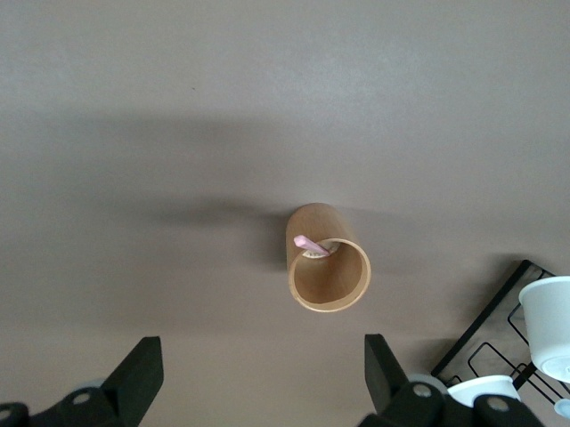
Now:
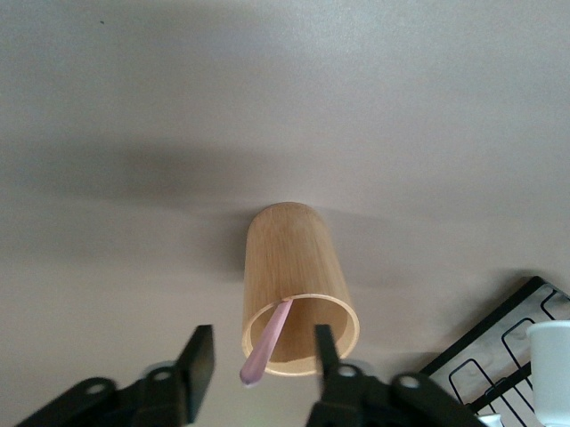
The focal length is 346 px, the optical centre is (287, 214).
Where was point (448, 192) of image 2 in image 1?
[436, 188]
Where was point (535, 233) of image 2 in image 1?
[515, 220]
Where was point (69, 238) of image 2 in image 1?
[158, 237]
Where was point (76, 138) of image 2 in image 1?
[170, 161]
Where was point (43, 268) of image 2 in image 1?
[136, 262]
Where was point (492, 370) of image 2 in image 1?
[510, 357]
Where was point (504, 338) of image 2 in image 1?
[510, 320]
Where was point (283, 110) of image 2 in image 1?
[308, 134]
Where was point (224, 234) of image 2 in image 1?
[269, 229]
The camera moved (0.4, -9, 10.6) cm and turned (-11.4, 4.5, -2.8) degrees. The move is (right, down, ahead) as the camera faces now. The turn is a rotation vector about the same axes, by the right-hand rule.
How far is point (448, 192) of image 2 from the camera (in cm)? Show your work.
In image 1: (436, 188)
Lens distortion: small
Without the rotation = (436, 188) rotated by (11.4, -4.5, 2.8) degrees = (412, 125)
Parallax in y = 125 - 192 = -67 px
Pixels from centre = 125 - 214 = -89 px
Depth = (focal length · move down - pixels from centre · move ahead) / parallax = (346 · (-9) - (-89) · 10.6) / (-67) = (-3114 - (-943.4)) / (-67) = -2170.6 / (-67) = 32.4 cm
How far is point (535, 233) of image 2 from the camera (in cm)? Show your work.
In image 1: (515, 220)
Lens distortion: small
Without the rotation = (515, 220) rotated by (11.4, -4.5, 2.8) degrees = (482, 162)
Parallax in y = 162 - 233 = -71 px
Pixels from centre = 162 - 214 = -52 px
Depth = (focal length · move down - pixels from centre · move ahead) / parallax = (346 · (-9) - (-52) · 10.6) / (-71) = (-3114 - (-551.2)) / (-71) = -2562.8 / (-71) = 36.1 cm
